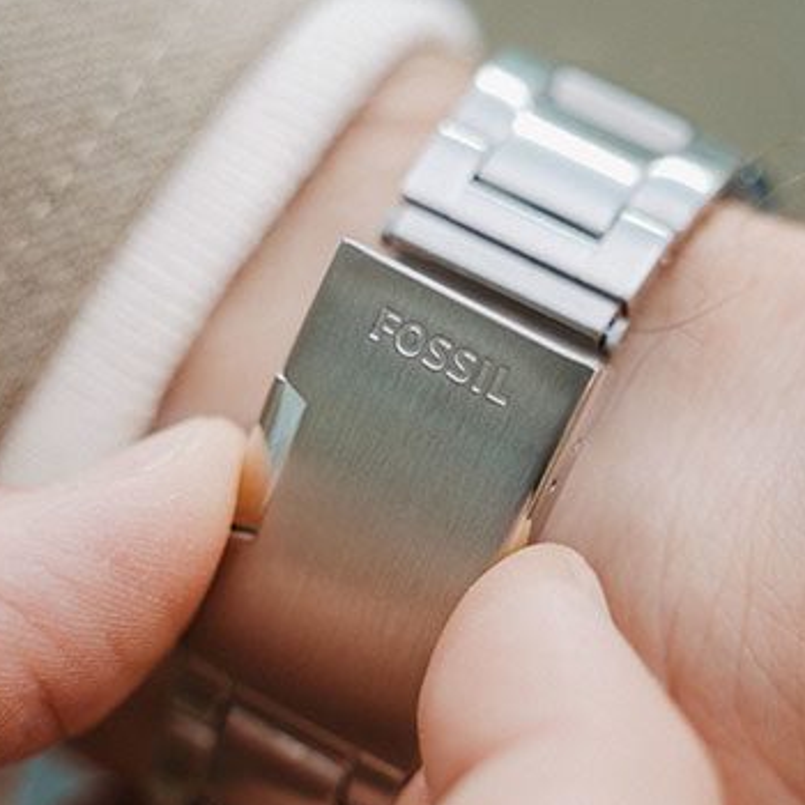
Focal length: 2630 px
Input: Would a 1cm slot accommodate the brushed metal clasp plate widthwise?
Output: No
Input: How far into the scene is the brushed metal clasp plate, counting from the camera? Measure in cm.
Output: 19.1
Input: i need the depth for the wristwatch
Measure in cm.
Output: 19.0
